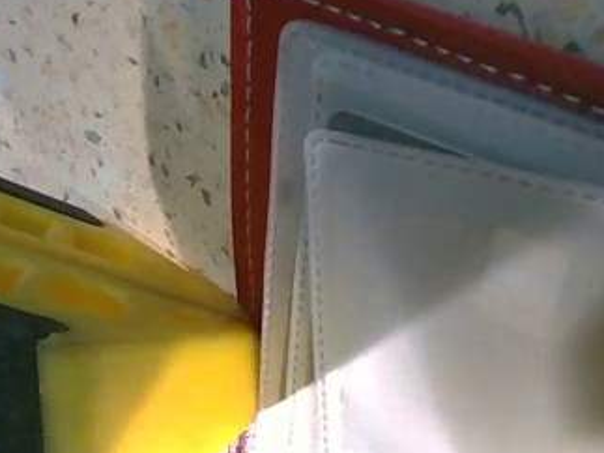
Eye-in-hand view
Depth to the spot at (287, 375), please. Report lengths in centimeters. 11 cm.
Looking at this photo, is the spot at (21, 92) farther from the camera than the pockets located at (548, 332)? Yes.
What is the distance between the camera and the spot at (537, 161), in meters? 0.07 m.
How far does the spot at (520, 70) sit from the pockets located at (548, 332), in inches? 1 in.
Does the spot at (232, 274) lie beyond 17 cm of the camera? No.
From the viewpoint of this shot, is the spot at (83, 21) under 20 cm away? Yes.
